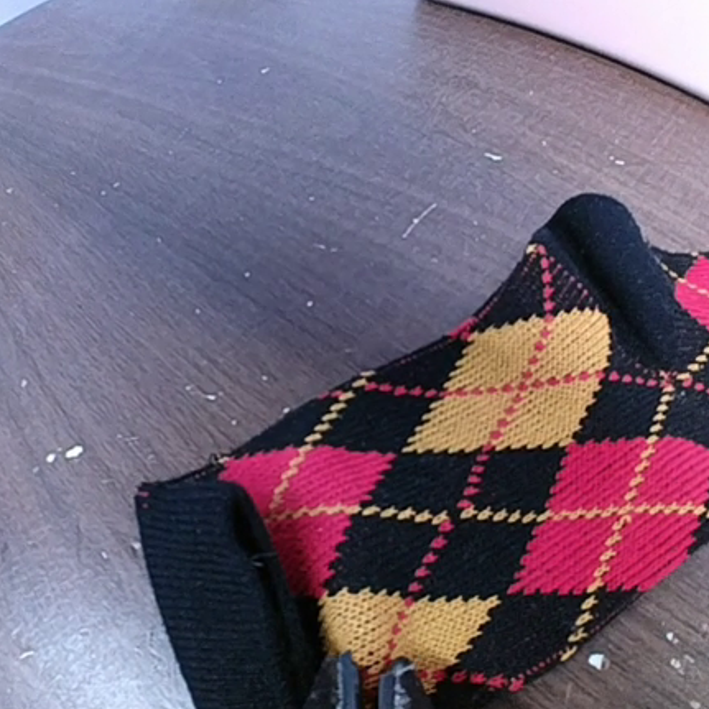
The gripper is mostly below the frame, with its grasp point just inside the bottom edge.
tcp to the argyle sock seen at (471, 504) along the approach axis, how far
Give it in metres. 0.029m
For the fingers to point straight at the argyle sock seen at (471, 504), how much horizontal and vertical travel is needed (metres)? 0.021m right / 0.020m up
